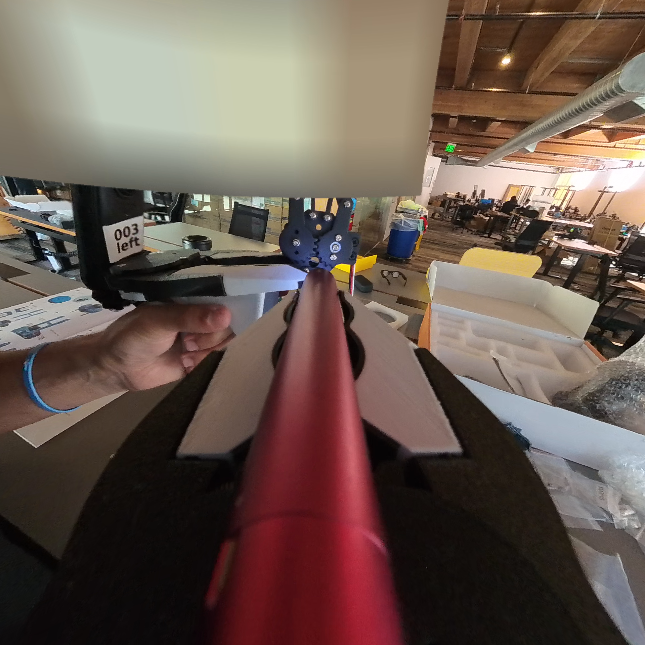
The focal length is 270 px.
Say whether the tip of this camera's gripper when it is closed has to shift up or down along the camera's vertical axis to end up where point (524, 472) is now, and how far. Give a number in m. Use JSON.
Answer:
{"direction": "down", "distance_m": 0.048}

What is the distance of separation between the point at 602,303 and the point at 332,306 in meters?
4.104

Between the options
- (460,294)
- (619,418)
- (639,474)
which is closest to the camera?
(639,474)

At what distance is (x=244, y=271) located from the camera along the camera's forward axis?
0.608 ft

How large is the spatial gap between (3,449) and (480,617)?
0.508 m

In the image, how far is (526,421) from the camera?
40.9cm

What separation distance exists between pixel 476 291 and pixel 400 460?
96.5cm

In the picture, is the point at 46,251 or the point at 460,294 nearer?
the point at 460,294

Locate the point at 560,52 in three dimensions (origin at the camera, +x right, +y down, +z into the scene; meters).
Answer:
(3.266, -3.709, 3.718)

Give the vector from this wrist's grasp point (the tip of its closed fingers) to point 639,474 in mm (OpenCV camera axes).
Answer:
(423, 218, 208)

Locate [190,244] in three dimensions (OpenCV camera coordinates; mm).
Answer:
(-267, -159, 550)

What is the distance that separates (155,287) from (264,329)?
118mm

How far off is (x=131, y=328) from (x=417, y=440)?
21.9 centimetres

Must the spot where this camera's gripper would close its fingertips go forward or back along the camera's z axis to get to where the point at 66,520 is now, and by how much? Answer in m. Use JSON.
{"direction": "forward", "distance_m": 0.121}

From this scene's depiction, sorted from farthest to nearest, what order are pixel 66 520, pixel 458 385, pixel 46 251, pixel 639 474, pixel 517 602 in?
pixel 46 251 > pixel 639 474 > pixel 66 520 > pixel 458 385 > pixel 517 602

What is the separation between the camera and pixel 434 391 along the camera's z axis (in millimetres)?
78

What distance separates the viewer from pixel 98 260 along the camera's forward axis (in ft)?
0.669

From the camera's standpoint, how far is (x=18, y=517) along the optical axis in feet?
0.888

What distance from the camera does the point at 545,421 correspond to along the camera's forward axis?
1.306 feet

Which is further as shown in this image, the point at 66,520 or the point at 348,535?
the point at 66,520

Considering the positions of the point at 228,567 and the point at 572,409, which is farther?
the point at 572,409

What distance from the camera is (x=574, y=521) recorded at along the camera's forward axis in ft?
1.086

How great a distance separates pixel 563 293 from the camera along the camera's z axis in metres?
0.731

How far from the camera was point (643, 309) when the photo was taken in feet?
10.985

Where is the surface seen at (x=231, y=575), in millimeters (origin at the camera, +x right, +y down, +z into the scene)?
(-14, 39, 42)

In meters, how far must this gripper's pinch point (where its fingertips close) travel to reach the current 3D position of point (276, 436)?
0.107

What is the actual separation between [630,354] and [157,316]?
701 millimetres
